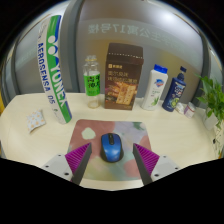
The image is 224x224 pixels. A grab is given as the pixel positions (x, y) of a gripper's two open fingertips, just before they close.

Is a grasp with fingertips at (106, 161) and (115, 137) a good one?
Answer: No

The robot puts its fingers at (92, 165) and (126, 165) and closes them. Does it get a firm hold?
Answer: No

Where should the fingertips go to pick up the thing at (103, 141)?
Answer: [[96, 147], [125, 148]]

